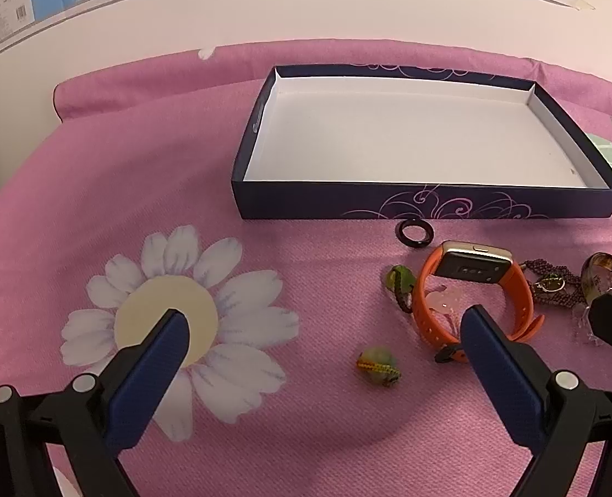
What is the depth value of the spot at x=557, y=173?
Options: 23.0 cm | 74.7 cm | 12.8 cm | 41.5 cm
23.0 cm
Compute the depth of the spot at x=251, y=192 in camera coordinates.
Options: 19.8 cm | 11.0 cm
19.8 cm
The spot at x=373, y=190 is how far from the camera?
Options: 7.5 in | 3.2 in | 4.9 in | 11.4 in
7.5 in
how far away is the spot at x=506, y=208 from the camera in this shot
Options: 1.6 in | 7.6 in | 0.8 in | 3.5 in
7.6 in
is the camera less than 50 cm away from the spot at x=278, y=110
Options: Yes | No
Yes
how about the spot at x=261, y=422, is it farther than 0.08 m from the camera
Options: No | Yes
Yes
